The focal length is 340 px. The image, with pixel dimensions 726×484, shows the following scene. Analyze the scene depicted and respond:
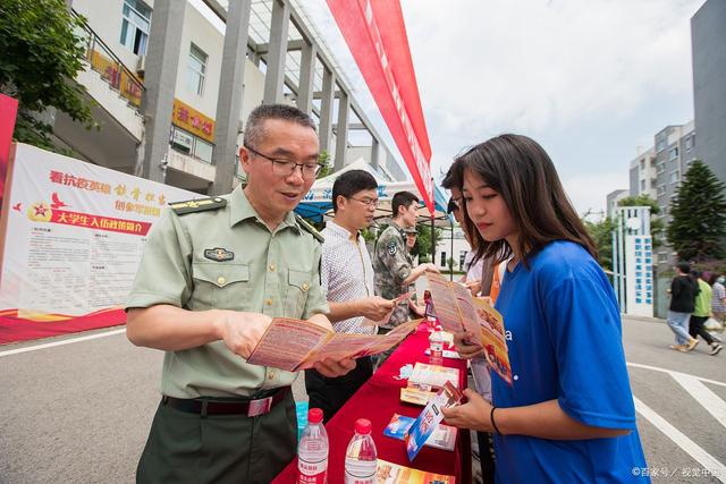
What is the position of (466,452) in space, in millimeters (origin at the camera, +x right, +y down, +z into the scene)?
(509, 1035, 1678)

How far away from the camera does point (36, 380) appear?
3.41m

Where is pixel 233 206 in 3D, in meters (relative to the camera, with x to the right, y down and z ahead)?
(-0.48, -0.13, 1.26)

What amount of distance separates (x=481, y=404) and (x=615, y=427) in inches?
13.9

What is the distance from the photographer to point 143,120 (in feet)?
29.9

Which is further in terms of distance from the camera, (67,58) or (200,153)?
(200,153)

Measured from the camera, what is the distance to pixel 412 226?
11.6 ft

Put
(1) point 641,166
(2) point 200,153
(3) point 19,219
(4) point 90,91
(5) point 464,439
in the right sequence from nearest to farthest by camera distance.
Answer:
(5) point 464,439 < (3) point 19,219 < (4) point 90,91 < (2) point 200,153 < (1) point 641,166

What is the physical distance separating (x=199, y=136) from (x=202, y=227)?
43.2 feet

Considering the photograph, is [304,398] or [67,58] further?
[67,58]

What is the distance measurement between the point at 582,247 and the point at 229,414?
1.23 metres

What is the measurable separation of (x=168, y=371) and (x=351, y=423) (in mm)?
788

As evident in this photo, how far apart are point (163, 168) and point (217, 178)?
2.26 m

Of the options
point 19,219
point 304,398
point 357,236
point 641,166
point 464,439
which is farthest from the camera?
point 641,166

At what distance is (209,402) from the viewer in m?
1.10

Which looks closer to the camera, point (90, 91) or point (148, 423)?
point (148, 423)

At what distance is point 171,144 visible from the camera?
1077 centimetres

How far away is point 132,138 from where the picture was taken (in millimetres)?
9102

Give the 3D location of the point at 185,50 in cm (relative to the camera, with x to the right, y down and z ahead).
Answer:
(-609, -658, 1173)

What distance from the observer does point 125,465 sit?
2.29 m

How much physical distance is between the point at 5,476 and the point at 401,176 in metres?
40.8

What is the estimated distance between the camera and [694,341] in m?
7.05

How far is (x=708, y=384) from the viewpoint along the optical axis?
483cm
